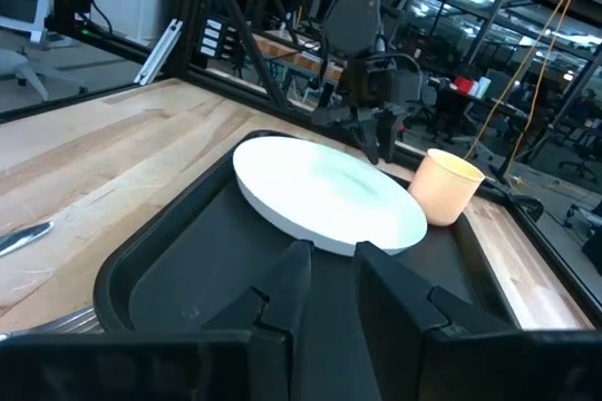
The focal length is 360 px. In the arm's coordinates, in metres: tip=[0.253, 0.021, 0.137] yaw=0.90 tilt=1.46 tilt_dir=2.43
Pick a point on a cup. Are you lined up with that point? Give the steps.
Cup: pixel (447, 179)
Where the gripper would land if it went straight down: below the image
Offset right in the image ≈ 0.214 m
Offset up in the image ≈ 0.365 m
Image right, in the arm's axes = (cos(yaw), sin(yaw)) = (cos(0.90), sin(0.90)) = (0.622, 0.783)
Image up, in the arm's axes = (-sin(yaw), cos(yaw)) = (-0.783, 0.622)
Move = offset right * image right + offset up * image up = 0.214 * (0.622, 0.783) + 0.365 * (-0.783, 0.622) = (-0.153, 0.395) m
Goal = tip + move = (0.253, 0.021) + (-0.153, 0.395) = (0.100, 0.416) m
Distance to move = sqrt((-0.153)^2 + 0.395^2) = 0.424 m
Lined up (within 0.02 m)? 0.424 >= 0.02, so no
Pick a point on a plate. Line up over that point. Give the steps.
Plate: pixel (316, 191)
Where the gripper would land if it went straight down: below the image
Offset right in the image ≈ 0.043 m
Offset up in the image ≈ 0.343 m
Image right, in the arm's axes = (cos(yaw), sin(yaw)) = (cos(0.90), sin(0.90)) = (0.622, 0.783)
Image up, in the arm's axes = (-sin(yaw), cos(yaw)) = (-0.783, 0.622)
Move = offset right * image right + offset up * image up = 0.043 * (0.622, 0.783) + 0.343 * (-0.783, 0.622) = (-0.242, 0.247) m
Goal = tip + move = (0.253, 0.021) + (-0.242, 0.247) = (0.011, 0.268) m
Distance to move = sqrt((-0.242)^2 + 0.247^2) = 0.346 m
Lined up before the move (within 0.02 m)? 0.346 >= 0.02, so no
